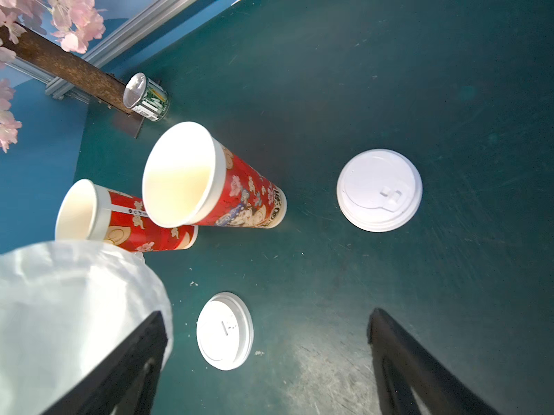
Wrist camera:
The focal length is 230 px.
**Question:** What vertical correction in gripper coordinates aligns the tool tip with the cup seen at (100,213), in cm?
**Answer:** Down by 4.8 centimeters.

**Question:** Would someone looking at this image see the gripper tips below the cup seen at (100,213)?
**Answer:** Yes.

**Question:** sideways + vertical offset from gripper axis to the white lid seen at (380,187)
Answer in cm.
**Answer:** Right by 13.2 centimeters and down by 2.2 centimeters.

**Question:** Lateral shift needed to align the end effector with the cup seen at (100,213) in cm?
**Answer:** Left by 18.4 centimeters.

